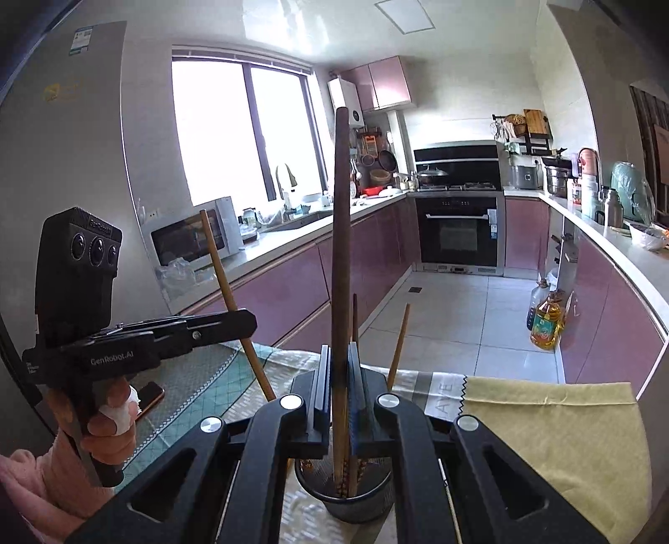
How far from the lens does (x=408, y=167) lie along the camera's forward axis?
2.486 meters

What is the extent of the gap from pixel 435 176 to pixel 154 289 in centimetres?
238.0

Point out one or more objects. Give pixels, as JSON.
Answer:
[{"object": "darker chopstick", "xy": [340, 234]}]

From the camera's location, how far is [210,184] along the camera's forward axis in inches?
53.27

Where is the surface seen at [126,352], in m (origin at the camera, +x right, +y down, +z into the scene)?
(-0.102, 0.031, 0.092)

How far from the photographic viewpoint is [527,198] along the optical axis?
1.572 meters

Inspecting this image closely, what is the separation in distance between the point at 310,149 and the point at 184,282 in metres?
1.962

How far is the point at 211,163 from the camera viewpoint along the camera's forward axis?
52.58 inches

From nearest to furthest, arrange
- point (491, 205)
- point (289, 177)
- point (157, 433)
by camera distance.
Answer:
1. point (157, 433)
2. point (289, 177)
3. point (491, 205)

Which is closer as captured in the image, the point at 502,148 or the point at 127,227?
the point at 127,227

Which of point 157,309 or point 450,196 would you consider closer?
point 157,309

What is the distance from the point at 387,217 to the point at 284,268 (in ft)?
3.780

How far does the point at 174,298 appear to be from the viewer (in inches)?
26.36

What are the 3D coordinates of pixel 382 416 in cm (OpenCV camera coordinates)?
(1.5, 4.1, 7.6)

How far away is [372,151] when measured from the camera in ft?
8.108

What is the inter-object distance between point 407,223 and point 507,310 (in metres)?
1.202

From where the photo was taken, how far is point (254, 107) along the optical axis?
1.519 m

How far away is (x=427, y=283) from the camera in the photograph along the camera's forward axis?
86.53 inches
